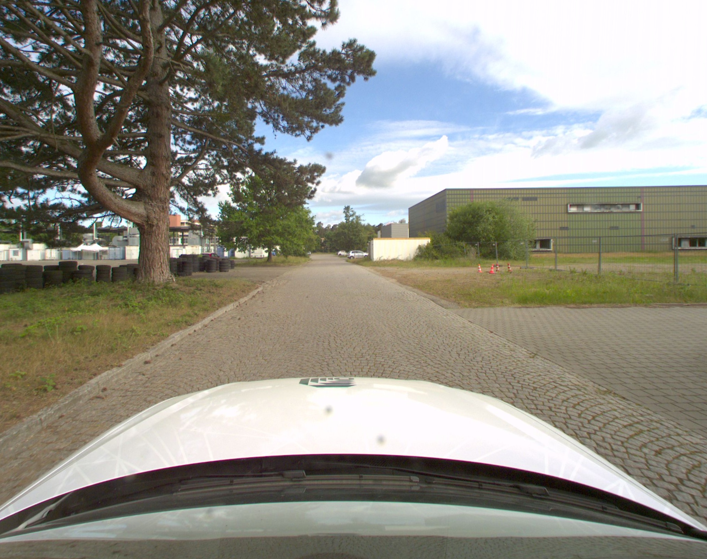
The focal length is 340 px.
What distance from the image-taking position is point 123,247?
66124mm

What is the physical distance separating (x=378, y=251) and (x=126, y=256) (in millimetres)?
56997

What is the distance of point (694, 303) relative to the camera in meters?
9.53

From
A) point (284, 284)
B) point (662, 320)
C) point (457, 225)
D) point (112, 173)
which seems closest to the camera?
point (662, 320)

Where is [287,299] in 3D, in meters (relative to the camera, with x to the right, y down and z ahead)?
(-2.16, 0.62, 10.62)

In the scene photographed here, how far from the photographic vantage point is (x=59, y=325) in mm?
5284

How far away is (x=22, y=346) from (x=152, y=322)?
2105mm

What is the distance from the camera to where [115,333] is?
504 centimetres

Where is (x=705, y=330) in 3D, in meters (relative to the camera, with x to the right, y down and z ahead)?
(6.18, 0.86, 6.68)

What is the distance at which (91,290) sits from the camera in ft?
31.5

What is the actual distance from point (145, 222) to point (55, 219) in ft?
14.9

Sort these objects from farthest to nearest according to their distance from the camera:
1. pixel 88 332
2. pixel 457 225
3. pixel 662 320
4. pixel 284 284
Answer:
pixel 457 225
pixel 284 284
pixel 662 320
pixel 88 332

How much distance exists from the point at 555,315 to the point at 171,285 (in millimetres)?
10560

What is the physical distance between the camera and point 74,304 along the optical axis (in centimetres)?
652

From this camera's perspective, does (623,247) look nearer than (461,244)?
No

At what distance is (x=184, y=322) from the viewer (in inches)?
264

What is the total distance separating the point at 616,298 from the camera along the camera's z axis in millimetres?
9834

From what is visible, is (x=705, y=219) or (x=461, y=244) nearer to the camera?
(x=461, y=244)

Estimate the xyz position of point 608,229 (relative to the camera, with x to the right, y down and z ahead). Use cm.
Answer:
(3726, -745, 5299)

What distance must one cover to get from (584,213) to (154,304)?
59892mm

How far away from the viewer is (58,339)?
4534mm

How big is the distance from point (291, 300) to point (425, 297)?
4170mm

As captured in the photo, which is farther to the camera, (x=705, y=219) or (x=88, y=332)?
(x=705, y=219)
